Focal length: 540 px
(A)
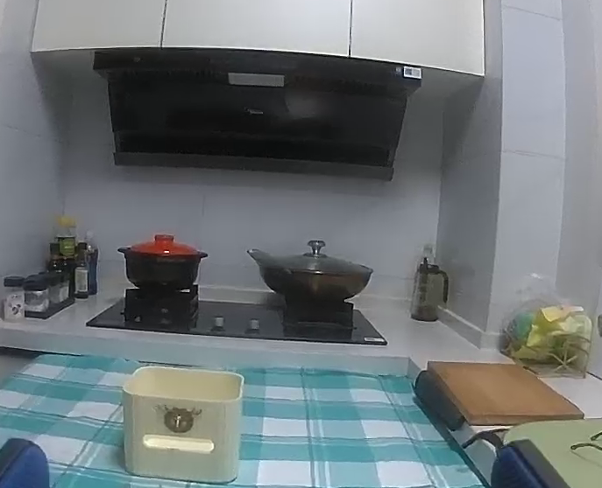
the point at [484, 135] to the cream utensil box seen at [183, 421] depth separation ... 0.74 m
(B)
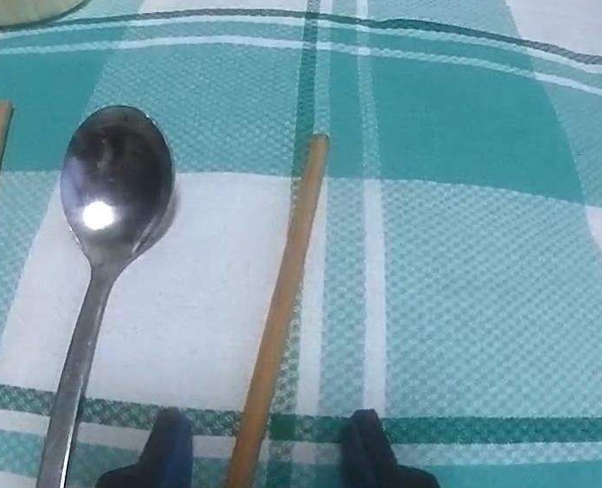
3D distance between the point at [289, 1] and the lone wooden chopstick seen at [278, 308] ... 0.15 m
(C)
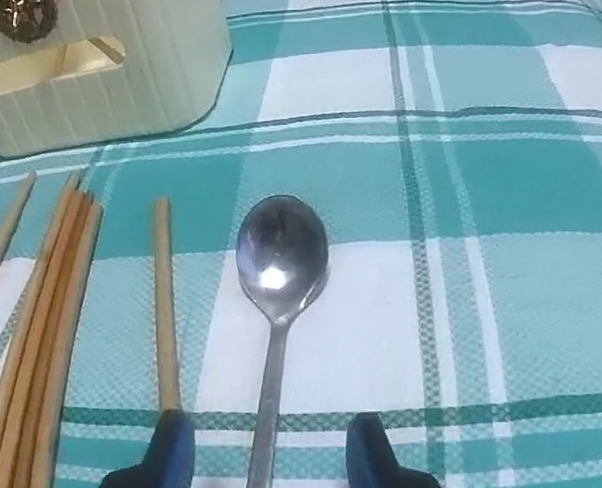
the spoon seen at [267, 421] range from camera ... 0.17 m
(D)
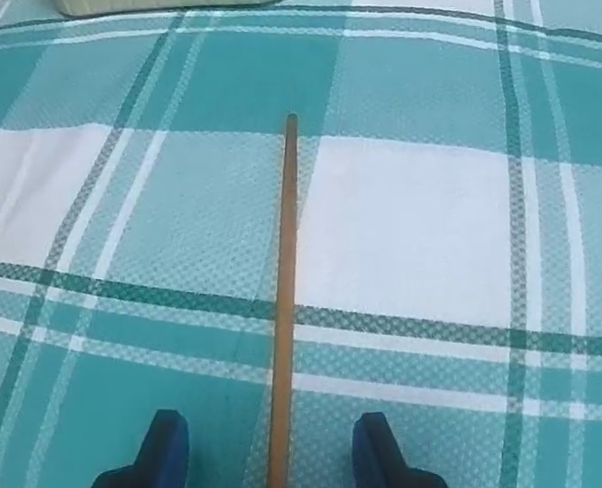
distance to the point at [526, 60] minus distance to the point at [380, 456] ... 0.14 m
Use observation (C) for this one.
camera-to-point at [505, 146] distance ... 0.25 m
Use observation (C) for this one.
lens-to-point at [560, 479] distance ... 0.14 m
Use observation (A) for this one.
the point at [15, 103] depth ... 1.24 m
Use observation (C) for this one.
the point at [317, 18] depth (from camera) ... 0.39 m
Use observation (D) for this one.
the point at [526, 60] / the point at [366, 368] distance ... 0.17 m
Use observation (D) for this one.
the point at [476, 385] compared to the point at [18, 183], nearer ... The point at [476, 385]
